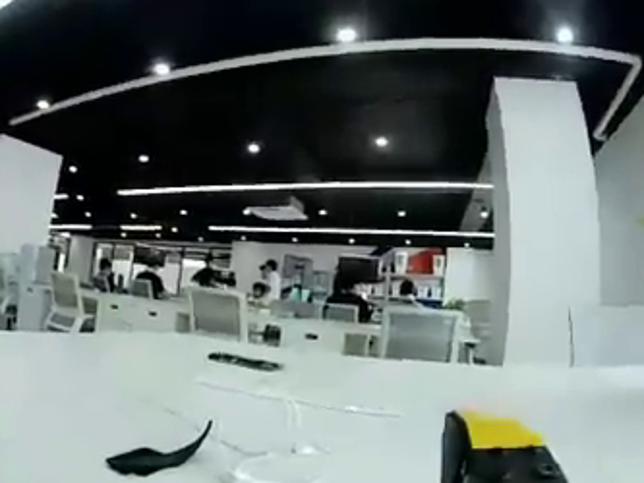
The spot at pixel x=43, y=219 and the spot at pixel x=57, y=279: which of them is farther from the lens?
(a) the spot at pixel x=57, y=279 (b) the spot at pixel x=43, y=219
(b)
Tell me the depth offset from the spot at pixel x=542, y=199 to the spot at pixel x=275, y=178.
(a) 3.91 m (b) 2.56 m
(b)
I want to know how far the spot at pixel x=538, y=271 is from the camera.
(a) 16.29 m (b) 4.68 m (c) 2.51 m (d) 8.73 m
(c)
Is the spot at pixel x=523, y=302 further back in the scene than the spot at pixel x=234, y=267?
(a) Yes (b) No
(b)
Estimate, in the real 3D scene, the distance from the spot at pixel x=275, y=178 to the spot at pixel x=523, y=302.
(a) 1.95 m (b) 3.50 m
(b)
